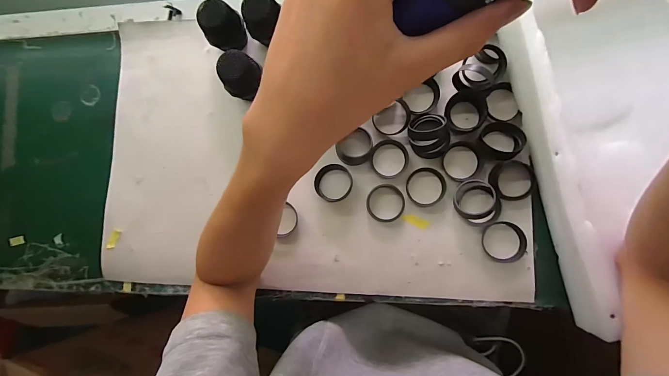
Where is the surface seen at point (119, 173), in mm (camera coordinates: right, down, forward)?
(-283, -19, 416)

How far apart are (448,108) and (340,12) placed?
26.0 cm

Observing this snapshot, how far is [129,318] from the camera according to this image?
869mm

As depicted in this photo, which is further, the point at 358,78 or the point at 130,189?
the point at 130,189

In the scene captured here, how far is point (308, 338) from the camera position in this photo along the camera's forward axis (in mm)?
336

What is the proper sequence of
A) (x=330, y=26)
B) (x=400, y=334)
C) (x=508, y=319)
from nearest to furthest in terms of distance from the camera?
(x=330, y=26) → (x=400, y=334) → (x=508, y=319)

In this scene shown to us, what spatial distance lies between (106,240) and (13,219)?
15.9cm

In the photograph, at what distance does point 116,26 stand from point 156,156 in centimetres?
19.3

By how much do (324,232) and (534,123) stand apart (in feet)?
0.824

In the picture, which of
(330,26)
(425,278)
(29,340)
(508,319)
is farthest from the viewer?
(29,340)

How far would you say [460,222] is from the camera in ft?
1.164

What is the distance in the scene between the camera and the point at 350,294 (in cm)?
36.7

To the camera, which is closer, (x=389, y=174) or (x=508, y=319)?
(x=389, y=174)

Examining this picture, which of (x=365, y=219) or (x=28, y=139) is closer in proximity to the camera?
(x=365, y=219)

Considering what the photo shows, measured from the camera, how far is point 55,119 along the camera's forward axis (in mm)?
433

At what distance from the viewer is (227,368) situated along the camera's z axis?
246 millimetres

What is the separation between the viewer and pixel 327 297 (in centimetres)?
37.2

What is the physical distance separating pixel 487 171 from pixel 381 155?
120 millimetres

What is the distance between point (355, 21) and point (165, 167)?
37.3 cm

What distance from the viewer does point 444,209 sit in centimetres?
35.9

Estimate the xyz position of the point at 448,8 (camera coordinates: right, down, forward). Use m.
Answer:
(0.051, -0.080, 0.141)

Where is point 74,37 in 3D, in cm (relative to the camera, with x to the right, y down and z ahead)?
(-36.2, -21.0, 44.0)

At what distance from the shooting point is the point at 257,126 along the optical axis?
17.3 centimetres
